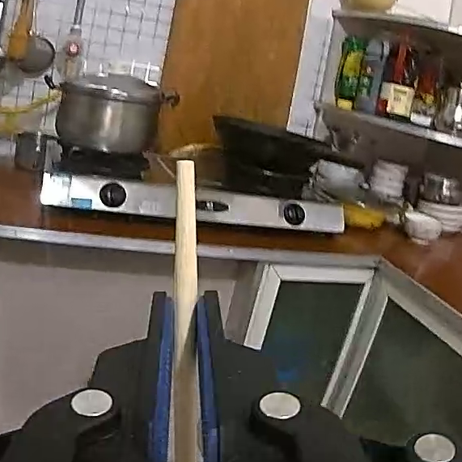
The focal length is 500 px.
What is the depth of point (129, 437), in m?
0.072
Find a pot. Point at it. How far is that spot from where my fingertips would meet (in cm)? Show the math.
Where the fingertips would meet: at (180, 315), depth ≈ 13.1 cm
Pot: at (108, 112), depth ≈ 108.0 cm
Forward = object depth - fingertip depth = 108.0 - 13.1 = 94.9 cm
Right of the fingertips ≈ -15.8 cm
Down from the fingertips ≈ -19.3 cm
Total distance = sqrt(forward^2 + right^2 + down^2) = sqrt(94.9^2 + (-15.8)^2 + (-19.3)^2) = 98.1 cm
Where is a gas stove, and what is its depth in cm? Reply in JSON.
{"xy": [140, 189], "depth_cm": 102.0}
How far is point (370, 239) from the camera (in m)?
1.260
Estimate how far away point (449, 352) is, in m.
0.866
